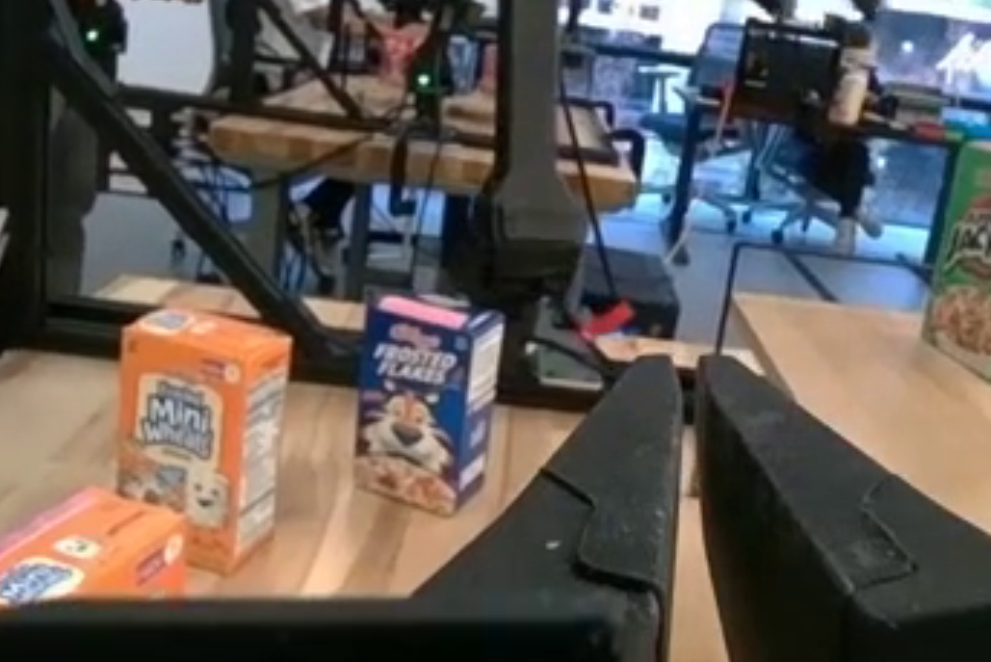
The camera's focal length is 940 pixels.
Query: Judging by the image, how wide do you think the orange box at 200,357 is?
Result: about 8.1 centimetres
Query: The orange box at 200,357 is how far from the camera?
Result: about 46.6 centimetres
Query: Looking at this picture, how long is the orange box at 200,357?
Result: about 11.4 centimetres
